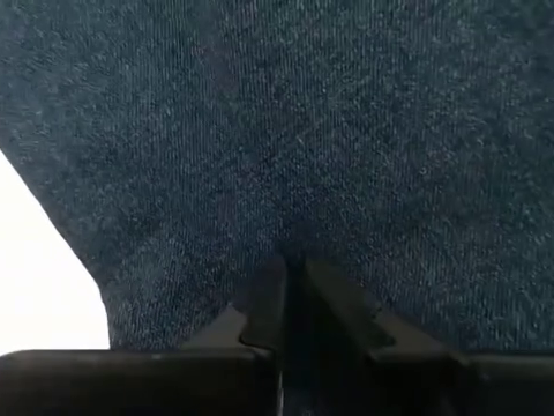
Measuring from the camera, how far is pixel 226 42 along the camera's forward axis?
0.103m

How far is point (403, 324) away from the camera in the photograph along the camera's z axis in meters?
0.068

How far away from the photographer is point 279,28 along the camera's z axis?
0.336ft

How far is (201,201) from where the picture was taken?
0.108m

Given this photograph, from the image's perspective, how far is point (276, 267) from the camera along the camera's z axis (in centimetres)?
9.5

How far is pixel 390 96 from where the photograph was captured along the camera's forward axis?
10.4 centimetres

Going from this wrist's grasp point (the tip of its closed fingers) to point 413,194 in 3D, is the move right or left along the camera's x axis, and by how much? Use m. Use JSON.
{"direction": "right", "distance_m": 0.032}

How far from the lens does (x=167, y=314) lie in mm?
107

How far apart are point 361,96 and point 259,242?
4.9 centimetres

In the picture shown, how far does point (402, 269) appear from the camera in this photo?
0.347 feet

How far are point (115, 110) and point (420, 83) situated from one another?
3.36 inches

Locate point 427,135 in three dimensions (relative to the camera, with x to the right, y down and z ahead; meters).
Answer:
(0.041, -0.020, 0.104)

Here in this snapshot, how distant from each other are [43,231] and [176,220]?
5.1 centimetres

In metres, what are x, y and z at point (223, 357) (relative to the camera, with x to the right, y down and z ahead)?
(-0.005, 0.014, 0.035)

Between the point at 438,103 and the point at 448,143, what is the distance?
0.011 metres

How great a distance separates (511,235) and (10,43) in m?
0.152

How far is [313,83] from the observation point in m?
0.103

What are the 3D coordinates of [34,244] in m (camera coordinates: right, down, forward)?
(-0.082, 0.012, 0.121)

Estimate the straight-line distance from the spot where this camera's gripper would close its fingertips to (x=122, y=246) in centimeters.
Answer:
5.2

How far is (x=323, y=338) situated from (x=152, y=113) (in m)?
0.075

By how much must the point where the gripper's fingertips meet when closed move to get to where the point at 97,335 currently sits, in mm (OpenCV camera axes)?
(-65, 24, 13)
